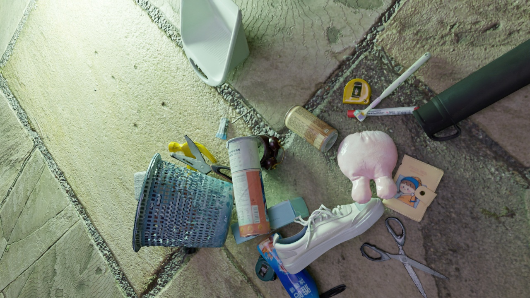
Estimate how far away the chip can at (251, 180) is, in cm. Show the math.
Opposite edges: (244, 136), (258, 234)
Real size across the view ≈ 21.9 cm
Size in pixels = √((258 − 244)² + (234 − 136)²) = 99 px
Focal length ≈ 380 px
Depth = focal length × real size ÷ size in pixels = 380 × 21.9 ÷ 99 = 84.1 cm
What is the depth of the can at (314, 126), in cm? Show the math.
Opposite edges: (287, 112), (333, 144)
Real size across the view ≈ 12.6 cm
Size in pixels = √((333 − 287)² + (144 − 112)²) = 56 px
Depth = focal length × real size ÷ size in pixels = 380 × 12.6 ÷ 56 = 85.5 cm
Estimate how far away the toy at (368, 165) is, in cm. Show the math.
Opposite edges: (366, 130), (366, 203)
Real size across the view ≈ 14.7 cm
Size in pixels = 203 − 130 = 73 px
Depth = focal length × real size ÷ size in pixels = 380 × 14.7 ÷ 73 = 76.5 cm
